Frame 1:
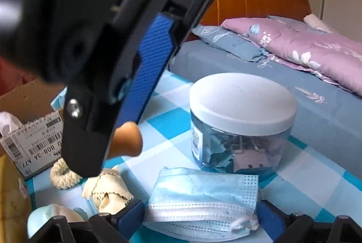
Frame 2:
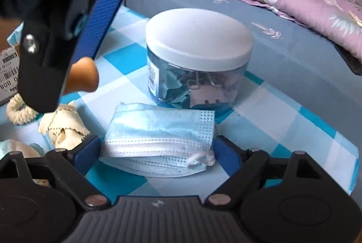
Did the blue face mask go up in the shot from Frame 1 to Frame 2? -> Yes.
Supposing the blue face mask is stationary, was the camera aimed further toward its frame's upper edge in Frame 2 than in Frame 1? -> No.
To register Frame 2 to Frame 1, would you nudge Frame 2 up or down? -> Down.
